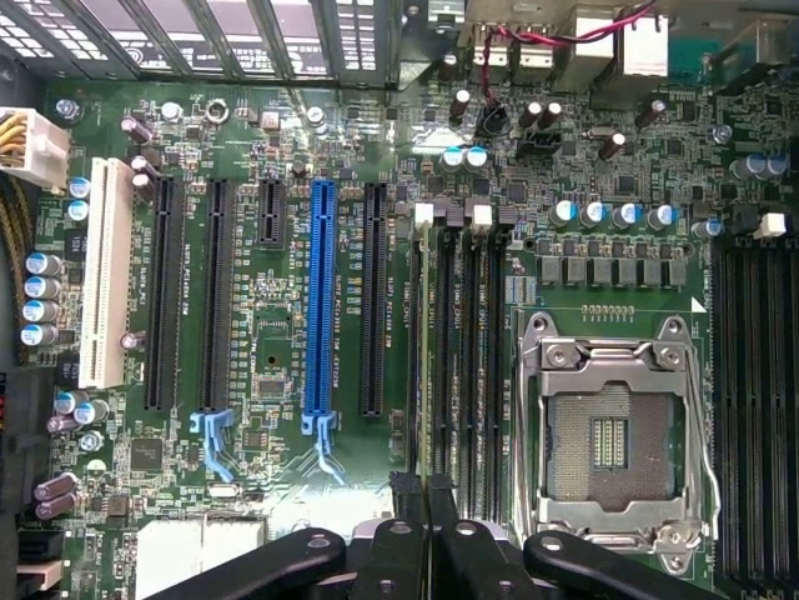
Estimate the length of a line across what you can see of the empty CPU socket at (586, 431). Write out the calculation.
Actual span ≈ 7.6 cm
Edge pixels: (516, 429), (705, 436)
Span in pixels = √((705 − 516)² + (436 − 429)²) = 189 px
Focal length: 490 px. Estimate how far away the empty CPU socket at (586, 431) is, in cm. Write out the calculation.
Depth = focal length × actual span ÷ span in pixels = 490 × 7.6 ÷ 189 = 19.7 cm
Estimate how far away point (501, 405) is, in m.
0.194
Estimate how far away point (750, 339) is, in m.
0.200
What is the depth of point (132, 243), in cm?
19.4
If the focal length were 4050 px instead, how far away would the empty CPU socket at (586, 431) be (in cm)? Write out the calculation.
Depth = focal length × actual span ÷ span in pixels = 4050 × 7.6 ÷ 189 = 162.9 cm
